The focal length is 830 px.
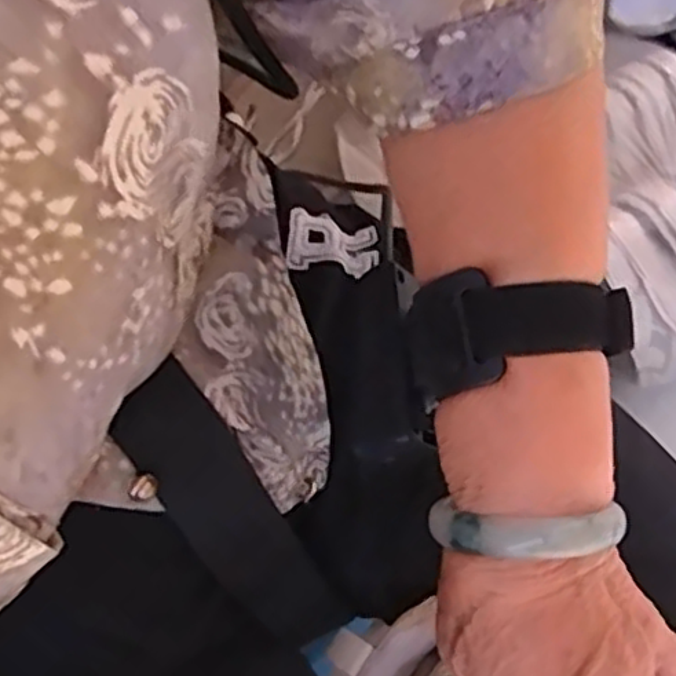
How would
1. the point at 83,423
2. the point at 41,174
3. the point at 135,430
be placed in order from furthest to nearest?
1. the point at 135,430
2. the point at 83,423
3. the point at 41,174

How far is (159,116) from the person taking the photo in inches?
8.18

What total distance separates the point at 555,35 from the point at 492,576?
162 millimetres

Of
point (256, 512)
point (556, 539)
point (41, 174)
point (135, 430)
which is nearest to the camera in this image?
point (41, 174)

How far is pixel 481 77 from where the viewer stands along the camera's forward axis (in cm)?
24.9

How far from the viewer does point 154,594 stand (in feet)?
0.946

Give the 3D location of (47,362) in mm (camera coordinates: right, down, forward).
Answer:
(-63, 7, 195)

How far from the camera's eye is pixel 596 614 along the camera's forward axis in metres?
0.260

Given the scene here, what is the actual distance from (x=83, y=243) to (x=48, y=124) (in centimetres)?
2.6

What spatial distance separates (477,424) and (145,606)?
0.432 feet

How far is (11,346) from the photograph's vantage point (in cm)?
18.5

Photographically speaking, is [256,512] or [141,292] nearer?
[141,292]

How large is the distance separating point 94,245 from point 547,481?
0.468ft

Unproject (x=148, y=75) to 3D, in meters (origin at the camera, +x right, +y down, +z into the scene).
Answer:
(-0.040, -0.055, 0.200)

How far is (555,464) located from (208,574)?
0.137 metres

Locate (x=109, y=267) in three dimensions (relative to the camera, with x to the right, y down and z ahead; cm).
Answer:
(-5.2, -1.5, 20.7)

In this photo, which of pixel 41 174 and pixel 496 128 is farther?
pixel 496 128

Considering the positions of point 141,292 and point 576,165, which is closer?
point 141,292

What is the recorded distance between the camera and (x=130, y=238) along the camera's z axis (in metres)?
0.212

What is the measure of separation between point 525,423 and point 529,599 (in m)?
0.058

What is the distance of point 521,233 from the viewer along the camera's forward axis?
253 millimetres

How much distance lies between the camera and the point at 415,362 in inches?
11.70

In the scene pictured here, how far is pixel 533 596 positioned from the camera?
0.834 ft
